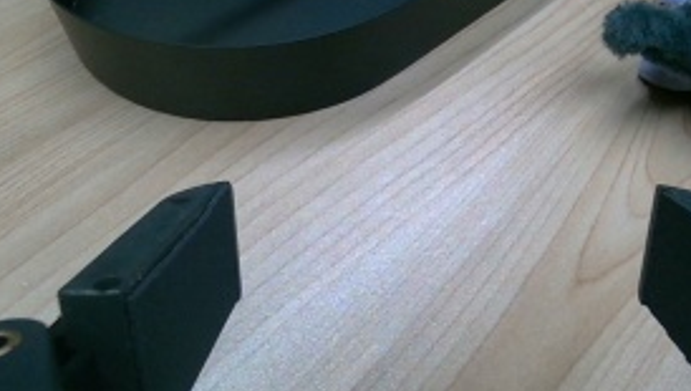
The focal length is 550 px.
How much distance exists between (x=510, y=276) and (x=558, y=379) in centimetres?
2.9

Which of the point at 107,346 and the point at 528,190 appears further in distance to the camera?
the point at 528,190

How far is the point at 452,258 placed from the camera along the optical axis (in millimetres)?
152

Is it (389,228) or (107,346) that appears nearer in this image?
(107,346)

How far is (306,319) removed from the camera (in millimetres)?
143

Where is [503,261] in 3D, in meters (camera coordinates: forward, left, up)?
(0.151, -0.044, -0.018)

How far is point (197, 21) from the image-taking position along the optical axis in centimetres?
21.8

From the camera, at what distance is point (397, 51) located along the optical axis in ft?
0.627

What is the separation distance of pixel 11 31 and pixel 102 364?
20.2cm

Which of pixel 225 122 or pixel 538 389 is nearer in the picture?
pixel 538 389

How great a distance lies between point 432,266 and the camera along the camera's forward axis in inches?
5.93

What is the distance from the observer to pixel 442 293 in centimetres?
14.6

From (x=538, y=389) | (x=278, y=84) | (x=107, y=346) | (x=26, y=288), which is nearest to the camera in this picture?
(x=107, y=346)

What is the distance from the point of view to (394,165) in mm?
174

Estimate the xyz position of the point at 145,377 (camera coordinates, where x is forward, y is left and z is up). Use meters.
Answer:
(0.069, 0.024, -0.022)

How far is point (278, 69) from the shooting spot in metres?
0.172

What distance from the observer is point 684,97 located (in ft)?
0.617

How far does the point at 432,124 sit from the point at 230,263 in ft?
0.347

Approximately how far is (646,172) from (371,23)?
10.0 centimetres

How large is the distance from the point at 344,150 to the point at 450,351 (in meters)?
0.074

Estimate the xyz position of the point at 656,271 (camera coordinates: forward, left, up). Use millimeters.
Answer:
(88, -52, -13)

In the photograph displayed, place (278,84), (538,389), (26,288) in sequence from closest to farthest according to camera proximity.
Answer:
(538,389), (26,288), (278,84)

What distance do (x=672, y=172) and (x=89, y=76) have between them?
0.667 ft
